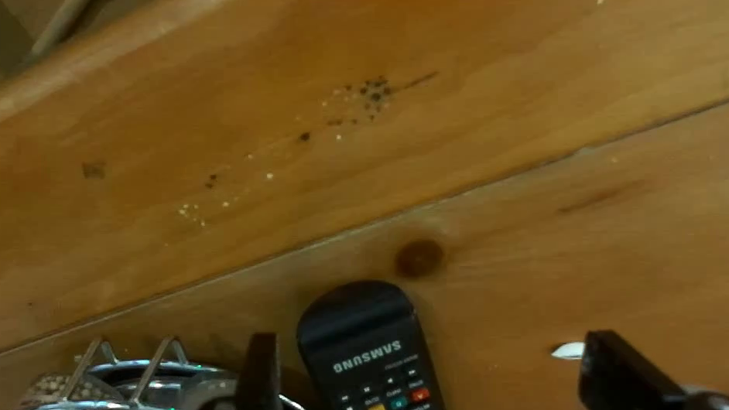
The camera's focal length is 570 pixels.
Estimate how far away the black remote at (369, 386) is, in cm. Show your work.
Real span: about 4.4 cm
Edges: (322, 401), (433, 368)
Apparent span = sqrt((433 - 322)^2 + (401 - 368)^2) = 116 px
Distance from the camera = focal length * real span / apparent span = 570 * 4.4 / 116 = 21.6 cm
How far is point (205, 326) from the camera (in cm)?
23.5
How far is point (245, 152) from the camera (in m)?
0.181
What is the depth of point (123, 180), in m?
0.191
